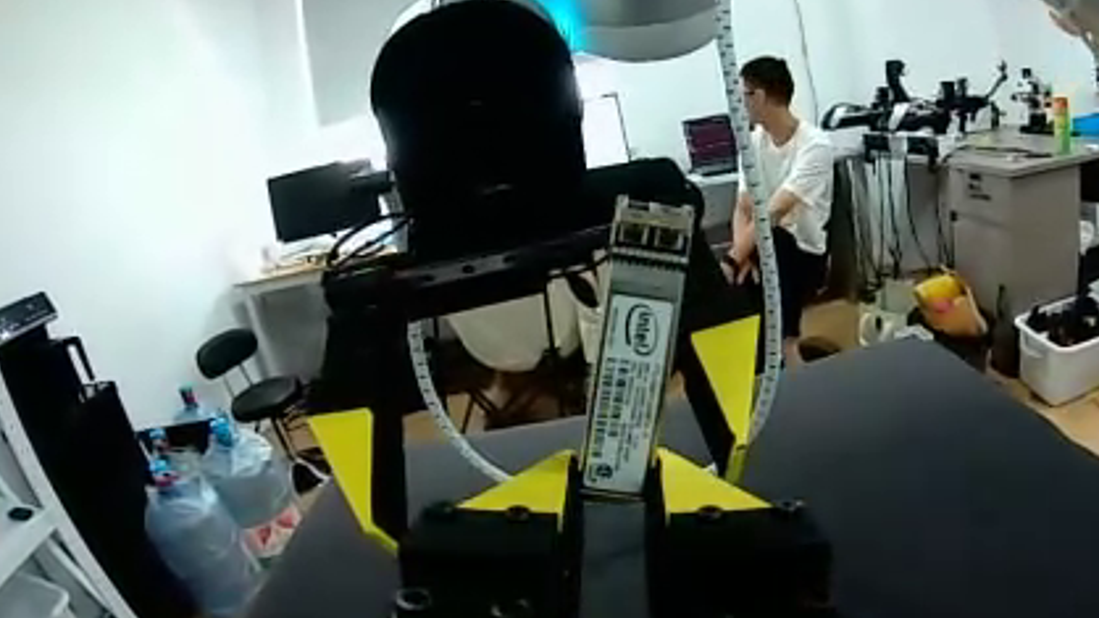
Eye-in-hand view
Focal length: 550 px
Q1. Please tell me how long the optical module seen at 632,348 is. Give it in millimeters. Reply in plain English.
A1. The longest measurement of the optical module seen at 632,348 is around 59 mm.

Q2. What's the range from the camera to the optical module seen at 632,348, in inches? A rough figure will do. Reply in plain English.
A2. Measured from the camera, the optical module seen at 632,348 is 4 in away.

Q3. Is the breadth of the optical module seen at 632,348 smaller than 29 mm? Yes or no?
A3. yes

